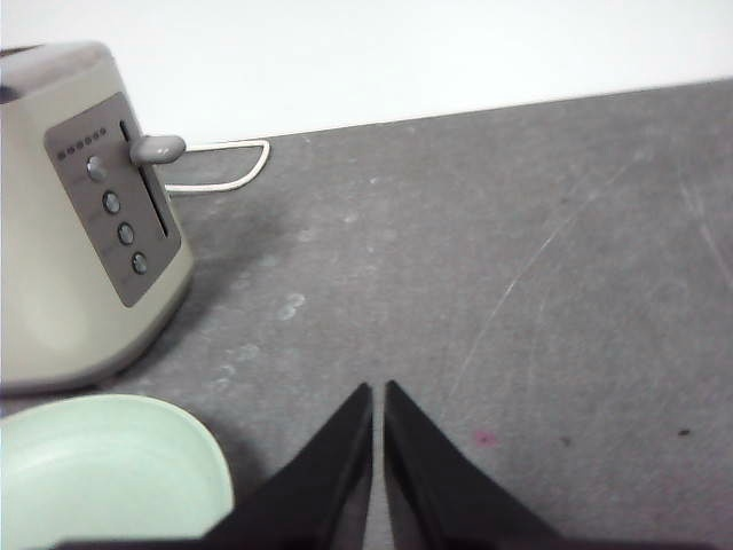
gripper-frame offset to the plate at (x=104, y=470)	Left: 0.143 m / down: 0.123 m / forward: 0.113 m.
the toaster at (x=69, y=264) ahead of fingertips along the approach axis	0.162 m.
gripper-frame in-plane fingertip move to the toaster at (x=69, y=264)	Left: 0.167 m / down: 0.025 m.
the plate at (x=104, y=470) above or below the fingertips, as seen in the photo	Below.
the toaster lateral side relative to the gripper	Left.
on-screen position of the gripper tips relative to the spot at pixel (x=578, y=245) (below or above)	Below.
